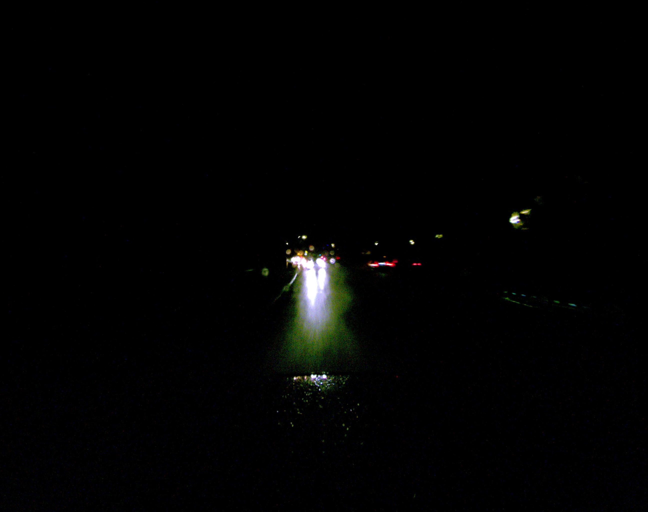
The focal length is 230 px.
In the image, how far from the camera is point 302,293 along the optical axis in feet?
34.7

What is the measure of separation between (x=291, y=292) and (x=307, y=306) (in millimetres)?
3533

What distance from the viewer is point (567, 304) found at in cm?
711

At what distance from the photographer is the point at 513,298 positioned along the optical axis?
26.7ft

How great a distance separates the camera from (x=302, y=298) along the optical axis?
9.17 metres

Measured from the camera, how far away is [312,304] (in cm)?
811

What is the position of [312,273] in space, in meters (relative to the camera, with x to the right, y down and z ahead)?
(-1.29, 1.47, 22.65)

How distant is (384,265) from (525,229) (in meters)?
34.1

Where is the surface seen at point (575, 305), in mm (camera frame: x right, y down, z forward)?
(7464, 1409, 6784)

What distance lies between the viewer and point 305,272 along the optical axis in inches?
937

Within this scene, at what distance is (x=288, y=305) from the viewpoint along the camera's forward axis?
26.4 ft

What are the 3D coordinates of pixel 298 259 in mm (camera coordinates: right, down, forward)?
(-8339, 181, 69957)

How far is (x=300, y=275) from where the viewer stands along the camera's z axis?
21.0 m

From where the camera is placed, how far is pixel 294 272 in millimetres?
22017
